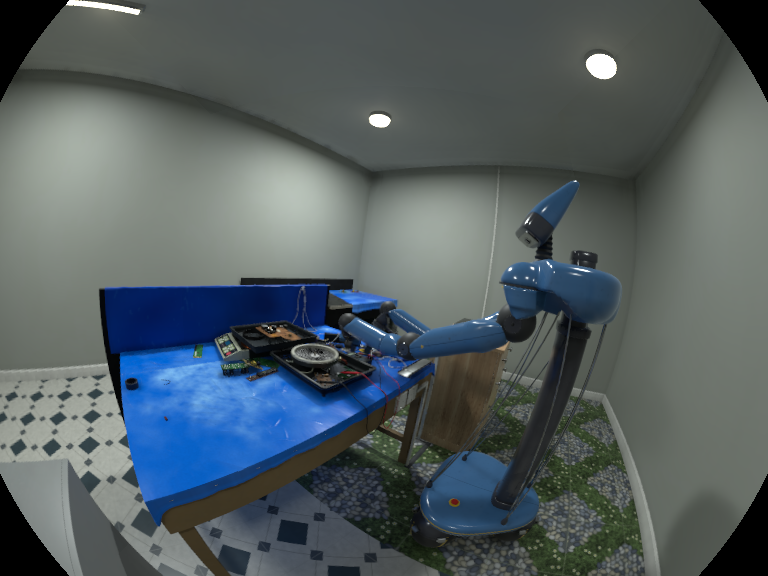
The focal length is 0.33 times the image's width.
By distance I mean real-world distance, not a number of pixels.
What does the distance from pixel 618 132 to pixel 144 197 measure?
4.02 m

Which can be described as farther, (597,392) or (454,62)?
(597,392)

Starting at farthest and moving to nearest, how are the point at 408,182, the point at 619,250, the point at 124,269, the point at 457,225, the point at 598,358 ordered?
1. the point at 408,182
2. the point at 457,225
3. the point at 598,358
4. the point at 619,250
5. the point at 124,269

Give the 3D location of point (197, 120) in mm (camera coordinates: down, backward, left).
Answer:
(-1564, -1587, 1742)

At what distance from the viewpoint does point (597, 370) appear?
2.11 metres

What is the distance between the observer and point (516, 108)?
152.4cm

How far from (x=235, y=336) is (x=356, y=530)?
1.10m

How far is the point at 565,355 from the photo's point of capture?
2.001 feet

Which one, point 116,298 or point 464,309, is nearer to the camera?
point 116,298

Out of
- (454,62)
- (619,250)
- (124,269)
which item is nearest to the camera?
(454,62)

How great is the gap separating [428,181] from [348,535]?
3690 millimetres

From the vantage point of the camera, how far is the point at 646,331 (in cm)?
139.8

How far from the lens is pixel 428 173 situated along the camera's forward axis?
10.786 ft

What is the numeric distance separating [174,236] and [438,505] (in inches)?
105.01

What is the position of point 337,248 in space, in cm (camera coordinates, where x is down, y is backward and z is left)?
(-55.0, -351.3, 64.8)

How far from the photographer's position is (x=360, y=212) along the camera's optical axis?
12.361 ft

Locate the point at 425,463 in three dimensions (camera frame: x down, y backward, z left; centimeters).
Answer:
(110.3, -134.2, -26.1)

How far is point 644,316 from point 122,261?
4620 mm

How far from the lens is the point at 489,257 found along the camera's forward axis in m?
2.88

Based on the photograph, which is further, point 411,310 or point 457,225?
point 411,310

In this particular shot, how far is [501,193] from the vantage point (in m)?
2.75

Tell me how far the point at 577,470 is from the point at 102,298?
283.6 centimetres

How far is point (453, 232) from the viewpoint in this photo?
3.12m
